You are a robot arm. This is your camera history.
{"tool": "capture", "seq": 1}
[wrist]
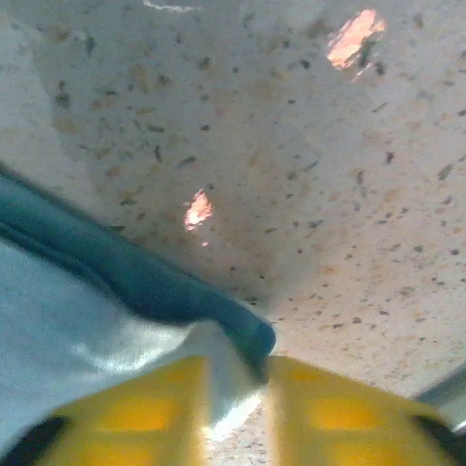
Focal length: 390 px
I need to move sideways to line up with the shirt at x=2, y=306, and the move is 0.053 m to the left.
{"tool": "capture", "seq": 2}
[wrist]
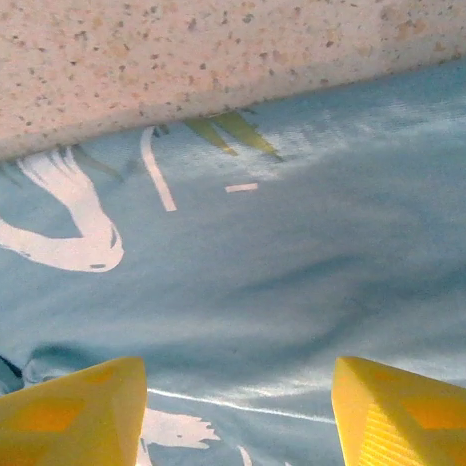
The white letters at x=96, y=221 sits 0.117 m from the gripper's fingertips.
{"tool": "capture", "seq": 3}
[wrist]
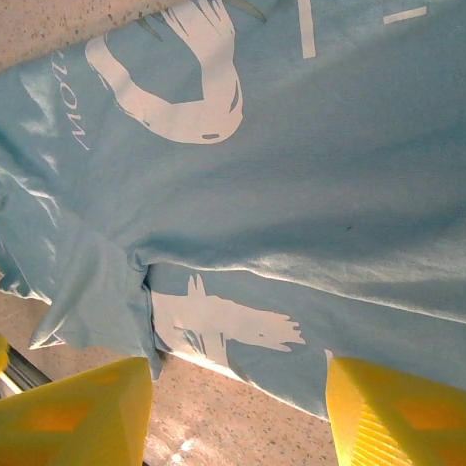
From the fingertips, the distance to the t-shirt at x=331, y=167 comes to 0.098 m.
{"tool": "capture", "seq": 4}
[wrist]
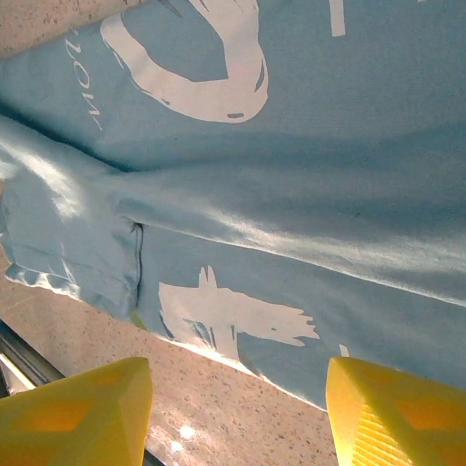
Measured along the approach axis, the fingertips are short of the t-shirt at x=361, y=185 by 0.080 m.
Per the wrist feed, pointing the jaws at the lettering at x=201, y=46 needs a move up.
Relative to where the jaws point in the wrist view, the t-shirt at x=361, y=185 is 0.019 m up.
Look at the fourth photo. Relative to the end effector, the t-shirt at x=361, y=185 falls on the right.
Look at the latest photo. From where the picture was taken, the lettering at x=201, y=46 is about 0.184 m away.
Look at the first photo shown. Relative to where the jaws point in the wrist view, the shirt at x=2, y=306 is 0.018 m up.
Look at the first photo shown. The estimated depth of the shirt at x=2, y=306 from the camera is 0.088 m.
